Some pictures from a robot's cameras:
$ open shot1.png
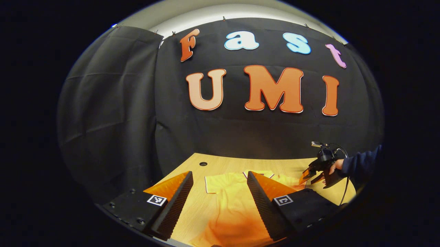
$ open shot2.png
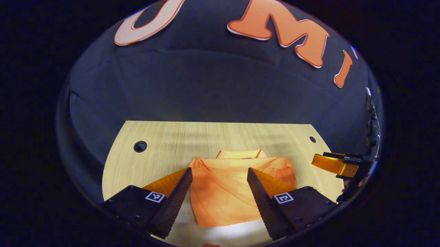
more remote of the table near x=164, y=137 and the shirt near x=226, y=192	the table
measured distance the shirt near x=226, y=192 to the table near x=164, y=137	12.9 in
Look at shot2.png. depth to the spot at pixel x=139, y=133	15.5 in
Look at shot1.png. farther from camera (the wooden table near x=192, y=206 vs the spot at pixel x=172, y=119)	the spot at pixel x=172, y=119
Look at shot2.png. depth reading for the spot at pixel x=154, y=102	14.3 in
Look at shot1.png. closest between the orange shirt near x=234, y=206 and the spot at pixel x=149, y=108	the orange shirt near x=234, y=206
